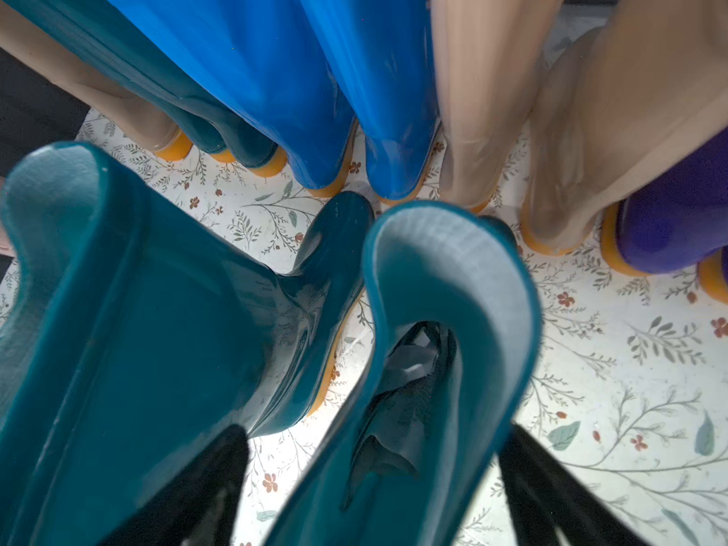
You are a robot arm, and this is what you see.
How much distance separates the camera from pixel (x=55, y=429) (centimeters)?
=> About 10 cm.
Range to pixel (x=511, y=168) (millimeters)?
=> About 345 mm.
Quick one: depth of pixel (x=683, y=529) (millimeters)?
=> About 242 mm.
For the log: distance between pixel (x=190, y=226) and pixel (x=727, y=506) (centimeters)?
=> About 43 cm.
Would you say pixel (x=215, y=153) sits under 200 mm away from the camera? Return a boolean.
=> False
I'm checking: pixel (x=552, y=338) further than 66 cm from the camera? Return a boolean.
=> False
